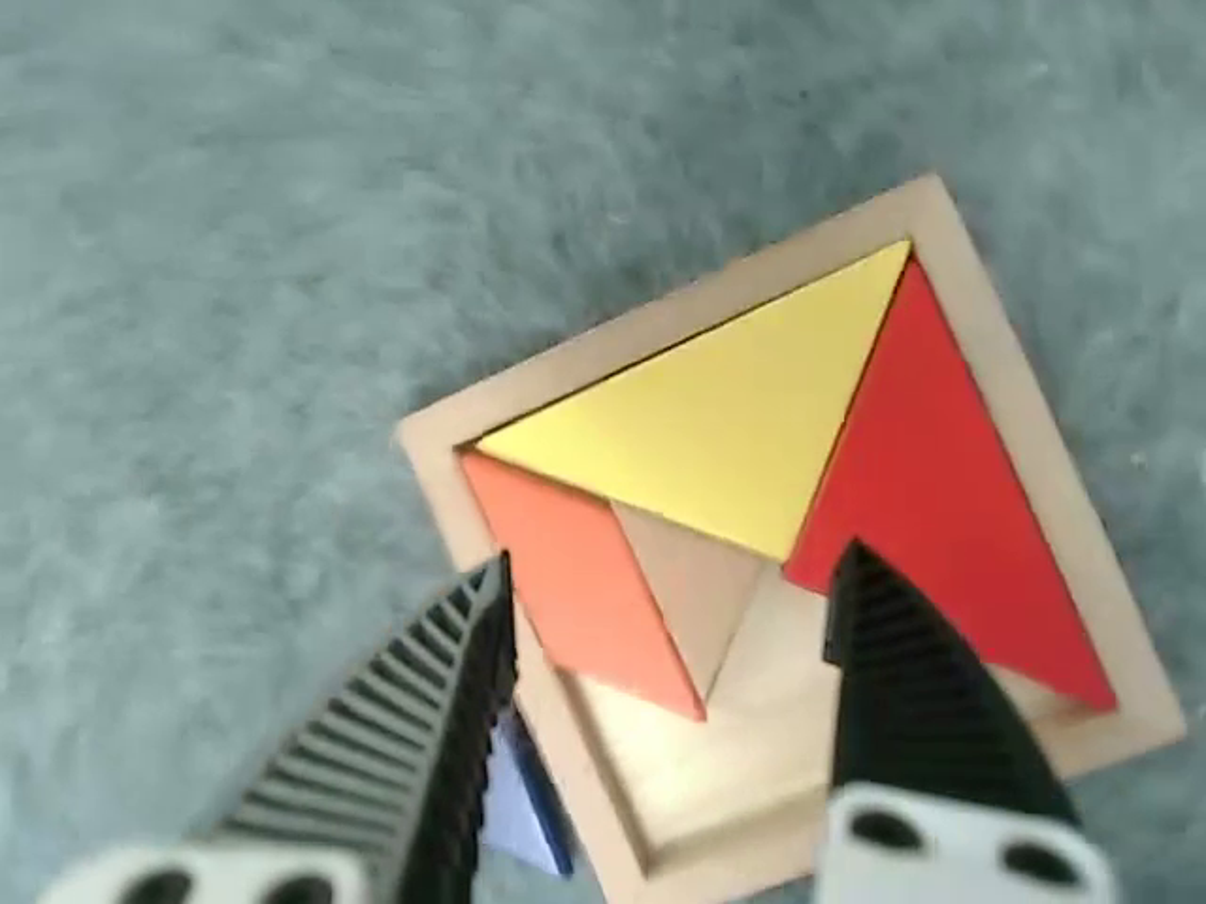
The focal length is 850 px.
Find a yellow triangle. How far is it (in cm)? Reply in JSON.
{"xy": [726, 424], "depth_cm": 16.8}
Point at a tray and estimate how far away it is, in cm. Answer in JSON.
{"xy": [660, 322], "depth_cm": 16.8}
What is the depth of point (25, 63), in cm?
18.7
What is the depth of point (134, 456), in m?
0.193
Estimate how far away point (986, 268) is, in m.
0.166
